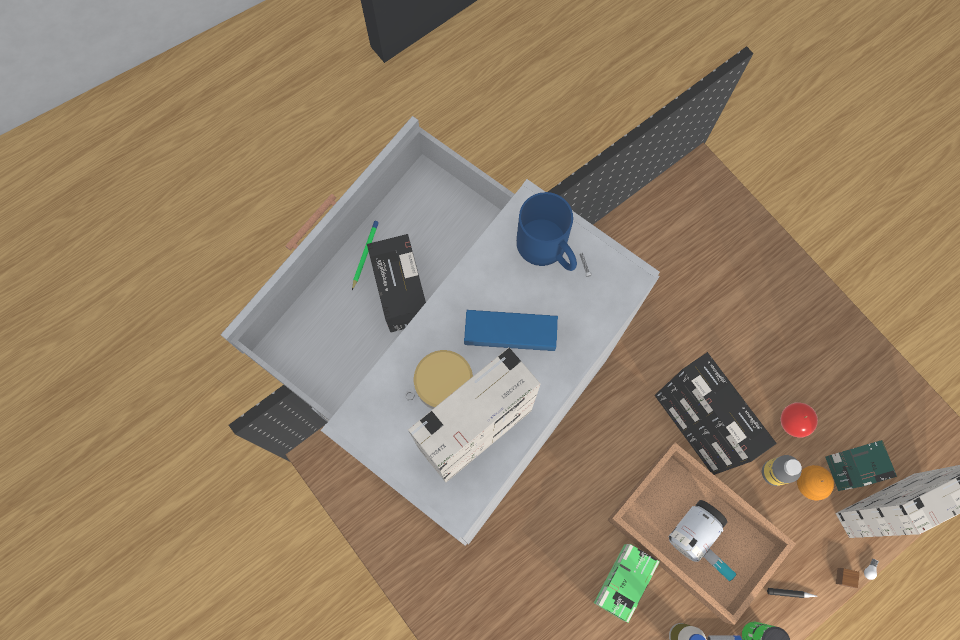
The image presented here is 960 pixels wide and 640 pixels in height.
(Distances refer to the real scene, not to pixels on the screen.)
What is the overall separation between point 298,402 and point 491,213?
1.611 ft

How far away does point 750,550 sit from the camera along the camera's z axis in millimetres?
1754

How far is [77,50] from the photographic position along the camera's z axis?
2.91 m

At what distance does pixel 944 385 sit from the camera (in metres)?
2.81

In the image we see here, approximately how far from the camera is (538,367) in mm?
1268

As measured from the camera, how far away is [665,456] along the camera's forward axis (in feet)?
5.69

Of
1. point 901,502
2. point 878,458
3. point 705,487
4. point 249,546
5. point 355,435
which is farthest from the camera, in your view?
point 249,546

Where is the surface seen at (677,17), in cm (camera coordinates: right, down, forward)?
(72.8, -111.5, 317.9)

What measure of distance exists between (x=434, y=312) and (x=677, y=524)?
2.618 ft

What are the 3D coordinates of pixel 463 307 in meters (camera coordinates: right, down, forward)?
(-0.025, -0.019, 1.292)

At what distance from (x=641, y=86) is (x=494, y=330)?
2114 millimetres

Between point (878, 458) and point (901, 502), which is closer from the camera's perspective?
point (901, 502)

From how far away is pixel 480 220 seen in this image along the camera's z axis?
1448mm

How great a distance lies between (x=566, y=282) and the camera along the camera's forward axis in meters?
1.30

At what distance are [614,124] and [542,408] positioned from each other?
202.7 centimetres

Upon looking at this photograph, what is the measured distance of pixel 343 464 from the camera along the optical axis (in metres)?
1.80

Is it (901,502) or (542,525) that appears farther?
(542,525)

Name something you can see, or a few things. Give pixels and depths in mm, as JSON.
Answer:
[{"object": "mug", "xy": [545, 225], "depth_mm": 1323}, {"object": "box", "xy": [397, 280], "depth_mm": 1335}]
